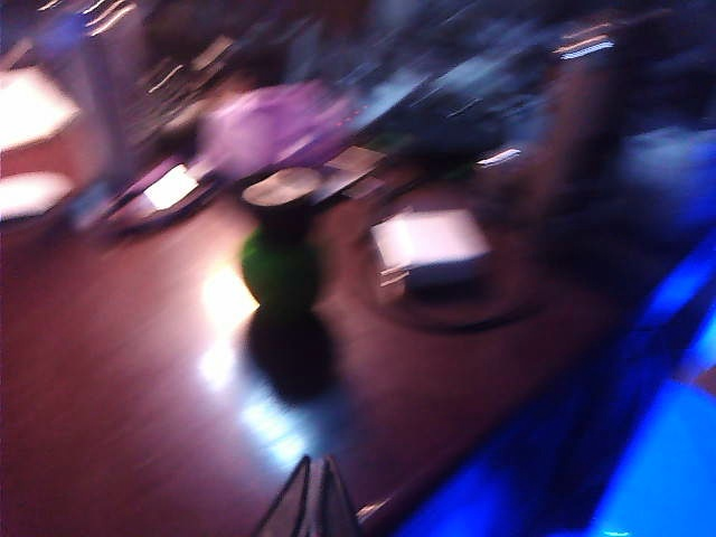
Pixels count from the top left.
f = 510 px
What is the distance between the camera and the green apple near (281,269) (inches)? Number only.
14.9
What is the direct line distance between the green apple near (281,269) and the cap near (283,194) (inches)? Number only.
2.2
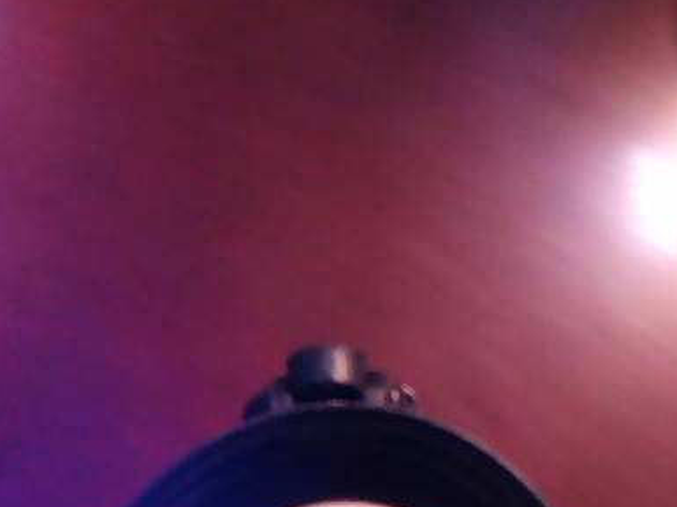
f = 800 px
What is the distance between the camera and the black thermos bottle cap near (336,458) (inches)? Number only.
3.9
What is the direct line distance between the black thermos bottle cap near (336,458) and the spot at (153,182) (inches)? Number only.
3.0
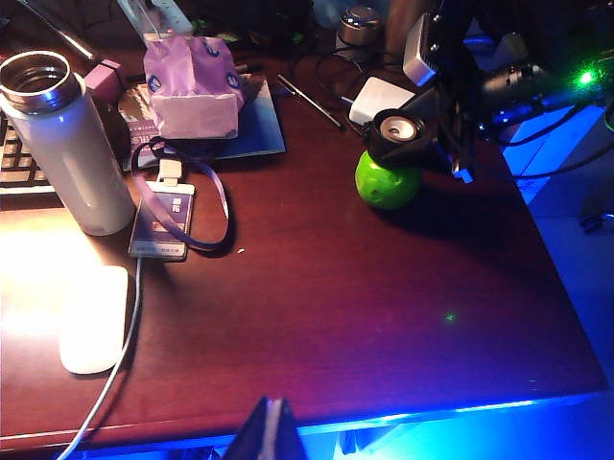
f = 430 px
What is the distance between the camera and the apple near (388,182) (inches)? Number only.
19.8
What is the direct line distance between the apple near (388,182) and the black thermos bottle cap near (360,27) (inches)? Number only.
12.0
